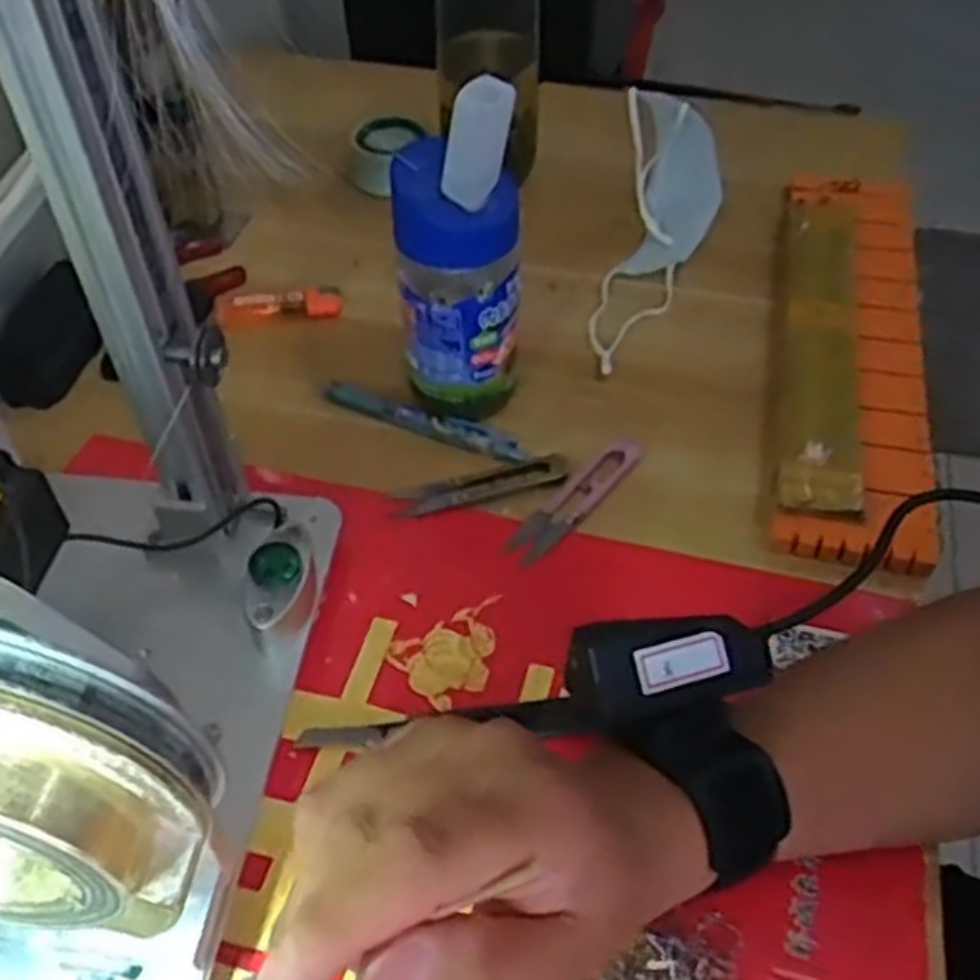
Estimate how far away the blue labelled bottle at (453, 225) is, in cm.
53.4
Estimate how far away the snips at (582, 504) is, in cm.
54.5
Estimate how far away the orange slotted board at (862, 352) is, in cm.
62.0
